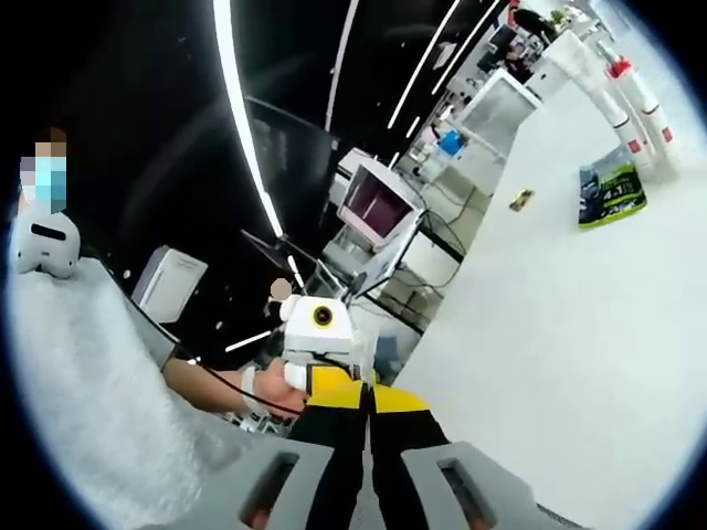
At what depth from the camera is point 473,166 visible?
7.685ft

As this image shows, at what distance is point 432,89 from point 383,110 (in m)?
1.581

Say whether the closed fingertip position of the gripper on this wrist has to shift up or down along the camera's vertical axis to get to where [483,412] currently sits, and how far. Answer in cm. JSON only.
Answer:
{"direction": "down", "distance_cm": 9.1}

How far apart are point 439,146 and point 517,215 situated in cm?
274.3

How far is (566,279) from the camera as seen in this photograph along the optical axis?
19.8 cm

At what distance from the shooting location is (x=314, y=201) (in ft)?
2.806

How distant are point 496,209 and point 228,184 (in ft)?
9.169

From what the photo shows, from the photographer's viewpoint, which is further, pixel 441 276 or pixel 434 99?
pixel 434 99

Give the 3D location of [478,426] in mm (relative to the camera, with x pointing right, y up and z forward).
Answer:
(116, -158, 189)

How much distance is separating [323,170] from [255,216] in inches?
118.12

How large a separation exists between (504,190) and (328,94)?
3120 mm

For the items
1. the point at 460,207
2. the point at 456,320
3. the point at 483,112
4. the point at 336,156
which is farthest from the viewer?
the point at 460,207

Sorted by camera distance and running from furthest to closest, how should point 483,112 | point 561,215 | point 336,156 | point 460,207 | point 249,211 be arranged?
1. point 460,207
2. point 249,211
3. point 483,112
4. point 336,156
5. point 561,215

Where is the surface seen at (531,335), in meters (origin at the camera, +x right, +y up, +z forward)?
(0.182, -0.065, 0.208)

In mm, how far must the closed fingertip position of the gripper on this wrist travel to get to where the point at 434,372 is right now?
253

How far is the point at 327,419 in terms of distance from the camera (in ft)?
0.231

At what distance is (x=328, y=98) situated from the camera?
255.0 cm

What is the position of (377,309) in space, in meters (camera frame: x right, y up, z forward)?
(0.067, -0.249, 1.742)

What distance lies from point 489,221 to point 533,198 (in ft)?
0.488

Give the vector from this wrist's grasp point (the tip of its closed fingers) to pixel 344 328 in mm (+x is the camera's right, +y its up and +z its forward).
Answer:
(-38, -3, 128)

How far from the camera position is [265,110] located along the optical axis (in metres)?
0.493

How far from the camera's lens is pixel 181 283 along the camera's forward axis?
88.89 inches

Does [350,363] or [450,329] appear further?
[450,329]

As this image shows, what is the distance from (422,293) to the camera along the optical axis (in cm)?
215.5

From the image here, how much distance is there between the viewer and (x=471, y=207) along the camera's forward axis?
3.147m

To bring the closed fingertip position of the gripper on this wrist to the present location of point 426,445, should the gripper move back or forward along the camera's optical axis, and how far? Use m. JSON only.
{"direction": "back", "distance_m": 0.071}

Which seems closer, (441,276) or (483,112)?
(483,112)
